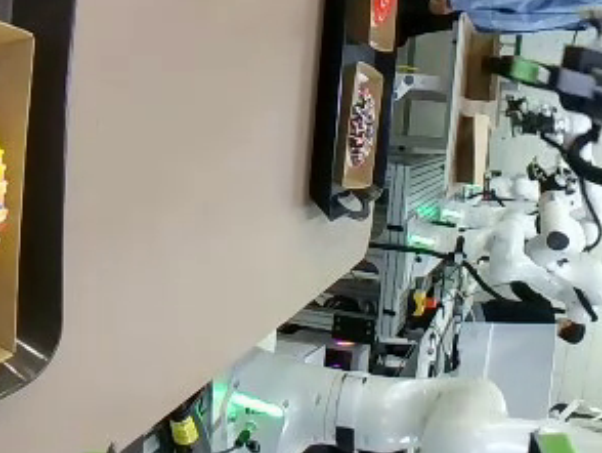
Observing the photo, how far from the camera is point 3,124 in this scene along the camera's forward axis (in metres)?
0.31

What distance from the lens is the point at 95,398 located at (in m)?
0.46

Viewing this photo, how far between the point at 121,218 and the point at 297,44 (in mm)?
370

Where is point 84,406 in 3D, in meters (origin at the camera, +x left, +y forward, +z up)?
(0.138, 0.450, -0.114)

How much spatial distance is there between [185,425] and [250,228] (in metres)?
0.30

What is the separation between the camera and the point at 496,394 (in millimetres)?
1039

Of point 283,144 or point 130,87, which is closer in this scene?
point 130,87

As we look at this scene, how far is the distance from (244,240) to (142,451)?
30.0cm

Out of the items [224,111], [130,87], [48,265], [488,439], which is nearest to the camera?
[48,265]

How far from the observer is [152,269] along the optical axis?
52.3cm

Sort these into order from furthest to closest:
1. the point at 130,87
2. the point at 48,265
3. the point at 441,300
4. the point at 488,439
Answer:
the point at 441,300
the point at 488,439
the point at 130,87
the point at 48,265

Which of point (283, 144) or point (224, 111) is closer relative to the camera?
point (224, 111)

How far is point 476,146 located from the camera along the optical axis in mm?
2572

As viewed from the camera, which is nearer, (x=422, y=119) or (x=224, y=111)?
(x=224, y=111)

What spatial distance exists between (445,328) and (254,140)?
100.59 inches

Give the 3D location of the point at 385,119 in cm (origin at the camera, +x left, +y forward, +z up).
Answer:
(-11.5, 99.5, 14.4)

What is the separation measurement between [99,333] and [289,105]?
390 millimetres

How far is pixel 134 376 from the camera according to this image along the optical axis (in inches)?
20.09

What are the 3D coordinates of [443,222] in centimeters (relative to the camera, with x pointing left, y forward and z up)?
(-61.3, 316.0, 1.7)

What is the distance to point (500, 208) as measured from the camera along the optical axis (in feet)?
10.70

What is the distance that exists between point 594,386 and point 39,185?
437.1 centimetres

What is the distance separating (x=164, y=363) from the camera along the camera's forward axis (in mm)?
552

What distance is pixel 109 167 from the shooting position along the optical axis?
0.45m
